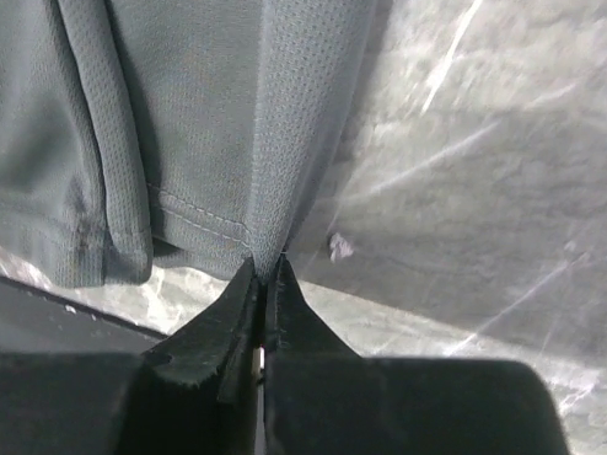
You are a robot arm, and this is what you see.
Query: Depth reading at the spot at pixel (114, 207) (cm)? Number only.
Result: 14.2
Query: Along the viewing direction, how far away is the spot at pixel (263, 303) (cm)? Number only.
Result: 11.2
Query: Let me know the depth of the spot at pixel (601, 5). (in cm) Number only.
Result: 8.4
